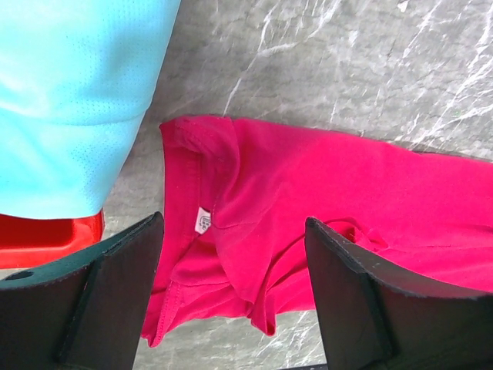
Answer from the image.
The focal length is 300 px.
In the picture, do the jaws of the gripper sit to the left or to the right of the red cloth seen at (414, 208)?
left
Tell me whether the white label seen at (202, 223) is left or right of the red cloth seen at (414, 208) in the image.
left
